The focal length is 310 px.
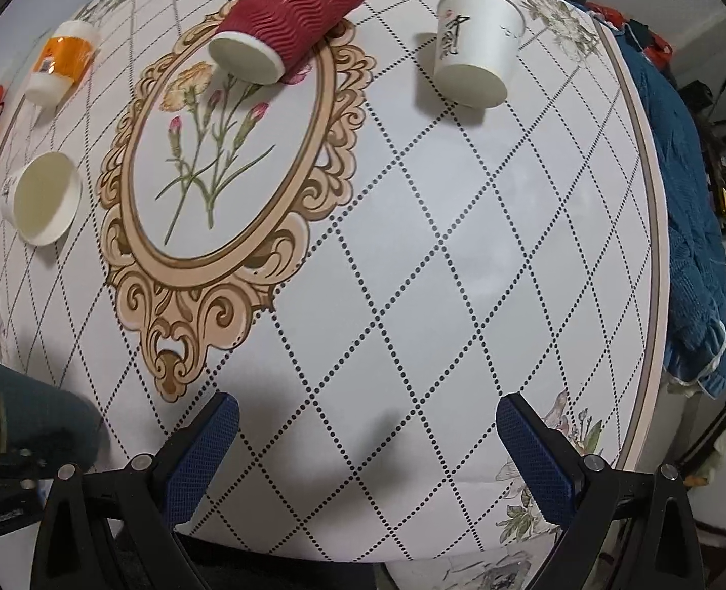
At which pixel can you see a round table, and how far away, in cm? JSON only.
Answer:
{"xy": [471, 205], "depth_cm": 19.4}

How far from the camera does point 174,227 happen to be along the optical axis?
178 mm

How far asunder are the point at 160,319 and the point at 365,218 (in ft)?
0.490

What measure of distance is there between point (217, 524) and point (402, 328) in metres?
0.207

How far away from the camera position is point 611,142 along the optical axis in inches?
8.25

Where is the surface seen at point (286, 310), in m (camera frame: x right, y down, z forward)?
(-0.045, 0.009, 0.183)

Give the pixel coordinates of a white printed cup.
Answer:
[476, 46]

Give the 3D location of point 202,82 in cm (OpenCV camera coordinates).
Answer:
(-12.6, -16.9, 18.1)

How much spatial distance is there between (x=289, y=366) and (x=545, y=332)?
0.176 metres

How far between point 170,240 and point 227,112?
100 millimetres

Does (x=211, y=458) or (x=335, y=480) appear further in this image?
(x=335, y=480)

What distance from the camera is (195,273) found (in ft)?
0.586

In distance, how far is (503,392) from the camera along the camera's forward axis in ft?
0.632

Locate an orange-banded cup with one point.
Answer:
(61,61)

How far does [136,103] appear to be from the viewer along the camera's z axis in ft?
0.578

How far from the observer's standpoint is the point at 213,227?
0.592 ft

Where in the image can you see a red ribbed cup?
(293, 18)

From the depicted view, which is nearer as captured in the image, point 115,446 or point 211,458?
point 211,458

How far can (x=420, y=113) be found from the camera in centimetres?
19.3

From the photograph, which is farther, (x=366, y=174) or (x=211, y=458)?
(x=366, y=174)

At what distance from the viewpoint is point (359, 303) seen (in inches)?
7.34
